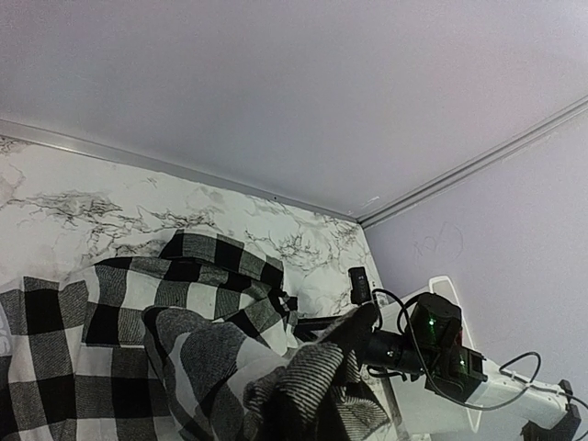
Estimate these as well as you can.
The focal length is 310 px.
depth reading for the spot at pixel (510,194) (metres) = 0.69
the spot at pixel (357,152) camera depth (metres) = 0.56
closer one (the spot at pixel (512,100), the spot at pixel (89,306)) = spot at pixel (89,306)
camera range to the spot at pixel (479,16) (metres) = 0.30
